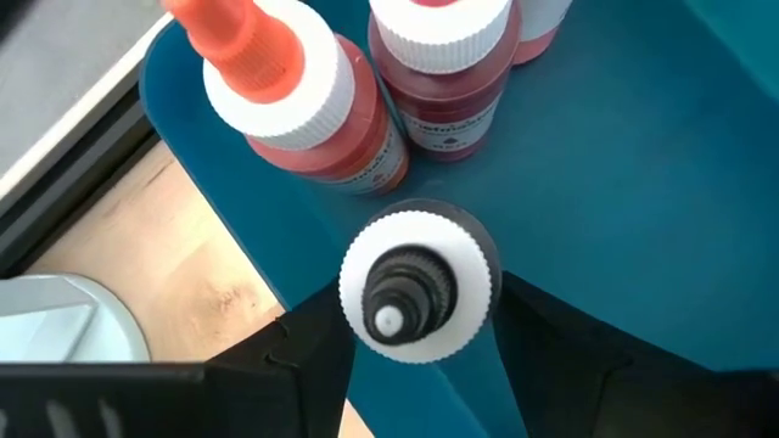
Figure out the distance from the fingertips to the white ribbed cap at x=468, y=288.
0.043 m
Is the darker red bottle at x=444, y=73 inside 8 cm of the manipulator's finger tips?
yes
